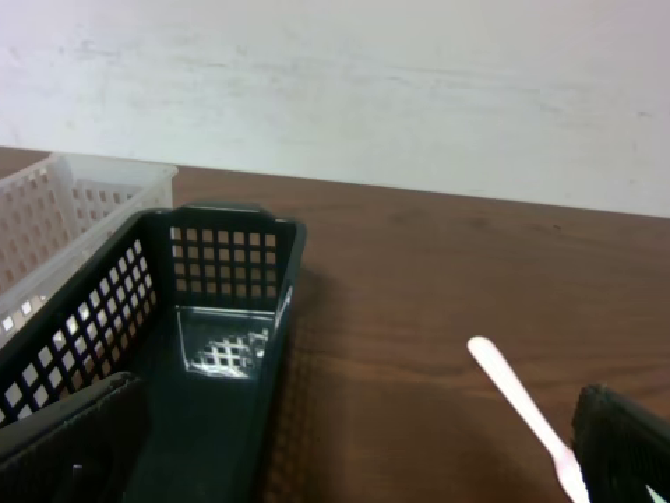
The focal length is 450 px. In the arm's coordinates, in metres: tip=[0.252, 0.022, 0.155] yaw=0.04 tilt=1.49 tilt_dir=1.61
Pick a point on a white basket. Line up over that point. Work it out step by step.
White basket: pixel (6, 242)
Spot straight below the gripper: below the picture
Error right in the picture ~ -0.275 m
Error up in the picture ~ 0.239 m
Picture right, in the arm's axes = (cos(yaw), sin(yaw)) = (cos(0.04), sin(0.04)) = (0.999, 0.040)
Picture up, in the arm's axes = (-sin(yaw), cos(yaw)) = (-0.040, 0.999)
Move = error right * picture right + error up * picture up = -0.275 * (0.999, 0.040) + 0.239 * (-0.040, 0.999) = (-0.284, 0.228) m
Target = tip + move = (0.252, 0.022) + (-0.284, 0.228) = (-0.032, 0.250) m
Distance to move = sqrt((-0.284)**2 + 0.228**2) = 0.364 m
Lined up already (within 0.02 m)? 0.364 >= 0.02, so no
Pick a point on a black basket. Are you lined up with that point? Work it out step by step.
Black basket: pixel (170, 312)
Spot straight below the gripper: below the picture
Error right in the picture ~ -0.153 m
Error up in the picture ~ 0.232 m
Picture right, in the arm's axes = (cos(yaw), sin(yaw)) = (cos(0.04), sin(0.04)) = (0.999, 0.040)
Picture up, in the arm's axes = (-sin(yaw), cos(yaw)) = (-0.040, 0.999)
Move = error right * picture right + error up * picture up = -0.153 * (0.999, 0.040) + 0.232 * (-0.040, 0.999) = (-0.162, 0.226) m
Target = tip + move = (0.252, 0.022) + (-0.162, 0.226) = (0.090, 0.248) m
Distance to move = sqrt((-0.162)**2 + 0.226**2) = 0.278 m
Lined up (within 0.02 m)? 0.278 >= 0.02, so no
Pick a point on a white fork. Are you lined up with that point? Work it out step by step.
White fork: pixel (480, 347)
Spot straight below the gripper: below the picture
Error right in the picture ~ 0.098 m
Error up in the picture ~ 0.210 m
Picture right, in the arm's axes = (cos(yaw), sin(yaw)) = (cos(0.04), sin(0.04)) = (0.999, 0.040)
Picture up, in the arm's axes = (-sin(yaw), cos(yaw)) = (-0.040, 0.999)
Move = error right * picture right + error up * picture up = 0.098 * (0.999, 0.040) + 0.210 * (-0.040, 0.999) = (0.090, 0.214) m
Target = tip + move = (0.252, 0.022) + (0.090, 0.214) = (0.342, 0.236) m
Distance to move = sqrt(0.090**2 + 0.214**2) = 0.232 m
Lined up (within 0.02 m)? 0.232 >= 0.02, so no
